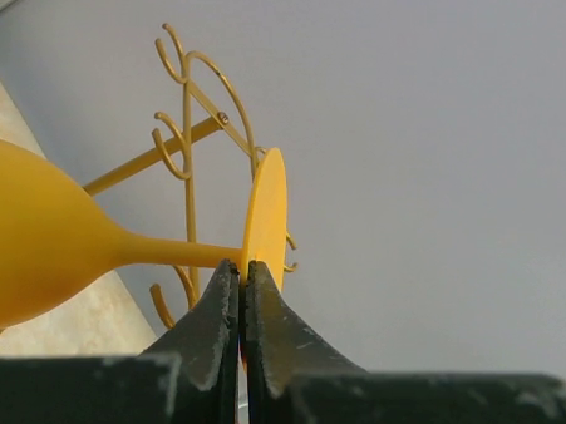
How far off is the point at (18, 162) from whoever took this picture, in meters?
Around 0.137m.
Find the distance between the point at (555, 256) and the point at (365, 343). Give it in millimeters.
Around 286mm.
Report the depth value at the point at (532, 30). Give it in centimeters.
Around 58.3cm.
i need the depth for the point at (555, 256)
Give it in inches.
Around 26.6in.
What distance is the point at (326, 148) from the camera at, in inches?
Around 26.0in.
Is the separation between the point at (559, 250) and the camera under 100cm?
Yes.
